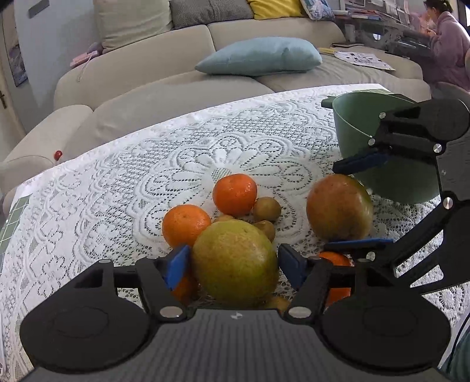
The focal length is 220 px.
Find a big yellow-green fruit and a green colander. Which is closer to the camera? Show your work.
Big yellow-green fruit: at (235, 264), depth ≈ 13.1 cm
Green colander: at (352, 117), depth ≈ 27.1 cm
Comparison: 13.1 < 27.1
Answer: big yellow-green fruit
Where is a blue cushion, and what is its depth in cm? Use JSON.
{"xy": [258, 57], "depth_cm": 64.1}
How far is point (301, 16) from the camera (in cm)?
105.4
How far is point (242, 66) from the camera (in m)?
0.668
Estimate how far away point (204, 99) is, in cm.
55.8
